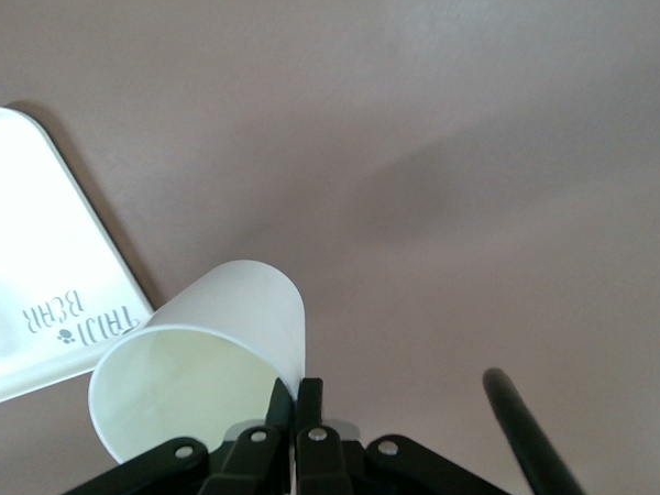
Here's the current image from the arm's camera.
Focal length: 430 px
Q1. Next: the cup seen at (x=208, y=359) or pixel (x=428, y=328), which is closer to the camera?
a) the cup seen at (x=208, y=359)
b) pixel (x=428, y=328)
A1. a

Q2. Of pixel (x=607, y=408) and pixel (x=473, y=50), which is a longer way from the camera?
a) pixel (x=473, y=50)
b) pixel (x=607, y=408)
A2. b

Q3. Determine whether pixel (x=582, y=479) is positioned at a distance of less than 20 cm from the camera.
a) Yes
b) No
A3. b

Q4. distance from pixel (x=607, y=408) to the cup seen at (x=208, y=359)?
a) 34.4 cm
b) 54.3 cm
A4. a

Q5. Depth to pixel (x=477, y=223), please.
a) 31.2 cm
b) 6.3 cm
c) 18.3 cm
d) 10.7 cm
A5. a

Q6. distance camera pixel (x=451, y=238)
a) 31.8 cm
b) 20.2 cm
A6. a

